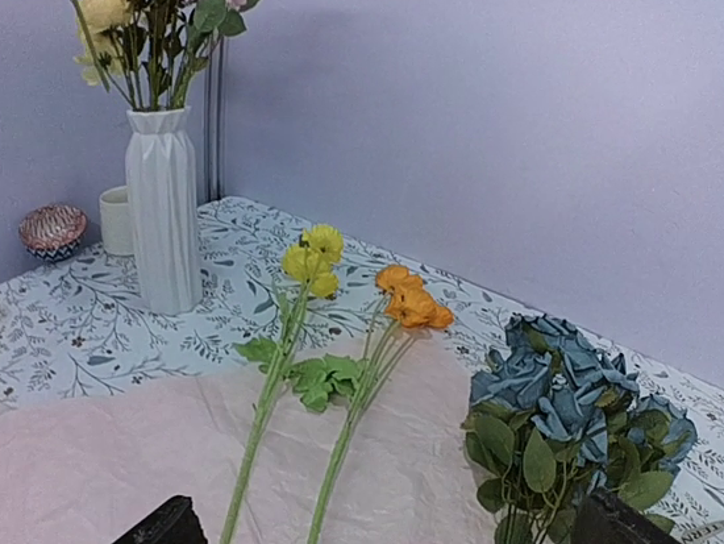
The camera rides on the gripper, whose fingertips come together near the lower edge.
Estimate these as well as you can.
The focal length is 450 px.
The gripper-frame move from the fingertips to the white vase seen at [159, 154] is 22.8 centimeters left, 4.4 centimeters up and 36.7 centimeters forward.
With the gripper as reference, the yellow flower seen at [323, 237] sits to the left.
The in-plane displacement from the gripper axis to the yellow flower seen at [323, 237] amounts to 6.8 centimeters left and 7.2 centimeters down.
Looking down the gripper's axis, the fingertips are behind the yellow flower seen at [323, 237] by 43.1 centimeters.
